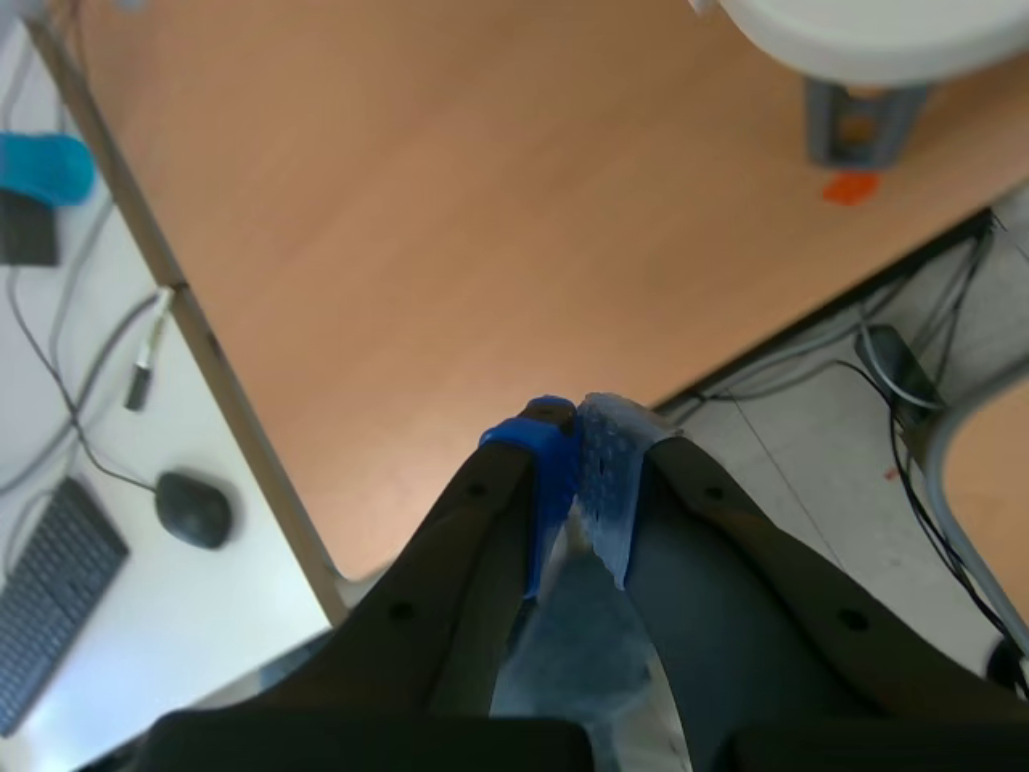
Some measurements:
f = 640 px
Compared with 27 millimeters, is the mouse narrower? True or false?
false
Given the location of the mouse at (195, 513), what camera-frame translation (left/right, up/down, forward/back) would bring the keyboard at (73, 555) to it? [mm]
191 millimeters to the right, 66 millimeters up, 109 millimeters back
